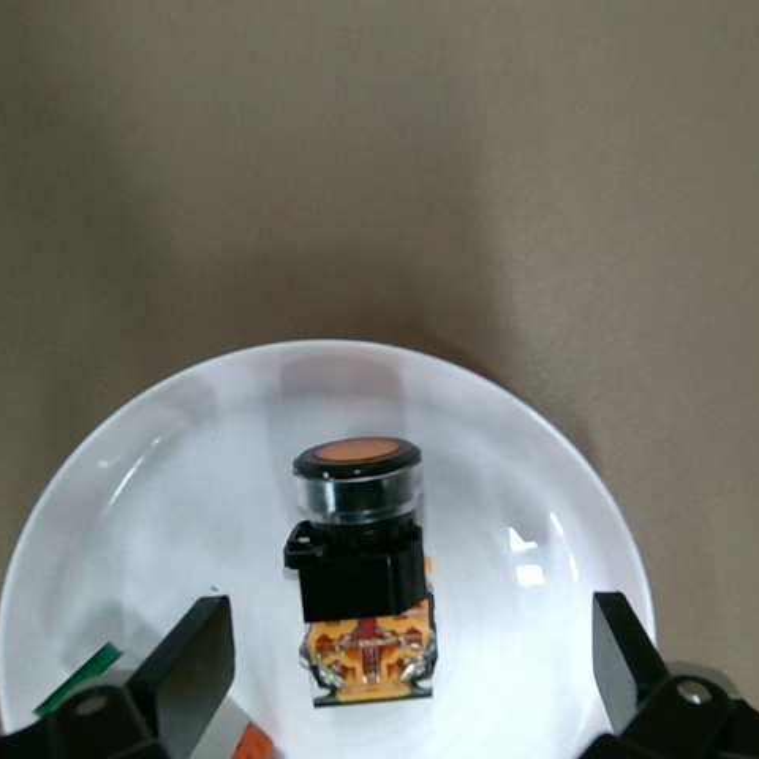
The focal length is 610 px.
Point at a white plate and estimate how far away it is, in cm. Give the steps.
Position in the image: (169, 509)
Edge pixels: (16, 550), (636, 550)
Size in pixels = 636 − 16 = 620 px
Real size ≈ 17.1 cm
Depth = focal length × real size ÷ size in pixels = 610 × 17.1 ÷ 620 = 16.8 cm
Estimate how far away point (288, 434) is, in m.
0.180
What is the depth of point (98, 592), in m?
0.181
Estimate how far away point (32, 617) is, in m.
0.174
